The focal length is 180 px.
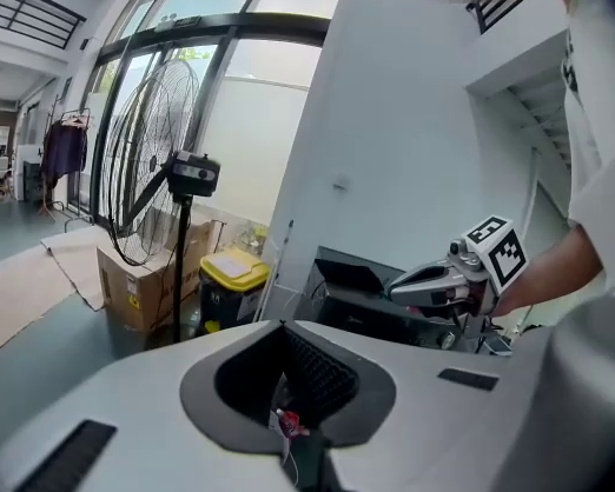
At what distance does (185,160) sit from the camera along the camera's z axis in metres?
0.47

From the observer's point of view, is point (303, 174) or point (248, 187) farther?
point (248, 187)

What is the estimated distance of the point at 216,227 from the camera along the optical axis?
1.23m

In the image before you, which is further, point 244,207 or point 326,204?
point 244,207

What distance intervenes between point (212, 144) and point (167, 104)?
0.71 m

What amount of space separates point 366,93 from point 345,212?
2.618ft

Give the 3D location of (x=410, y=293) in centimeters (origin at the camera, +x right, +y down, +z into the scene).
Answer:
(13.6, 6.3, 22.0)

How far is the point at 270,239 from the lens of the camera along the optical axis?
45.41 inches

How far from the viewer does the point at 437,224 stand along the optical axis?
114.0 cm

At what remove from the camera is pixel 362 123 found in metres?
0.96

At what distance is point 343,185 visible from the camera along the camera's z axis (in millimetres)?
1070

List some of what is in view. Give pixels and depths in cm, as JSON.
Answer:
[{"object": "yellow-lidded bin", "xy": [232, 273], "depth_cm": 89.9}]

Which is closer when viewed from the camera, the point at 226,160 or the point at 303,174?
the point at 303,174

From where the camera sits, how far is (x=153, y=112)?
106.8 centimetres

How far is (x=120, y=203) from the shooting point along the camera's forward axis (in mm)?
1268

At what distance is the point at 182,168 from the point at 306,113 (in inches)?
32.93

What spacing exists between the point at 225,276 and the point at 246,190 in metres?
0.77

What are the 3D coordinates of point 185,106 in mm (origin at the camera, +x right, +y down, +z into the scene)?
(-1060, -1251, 1091)
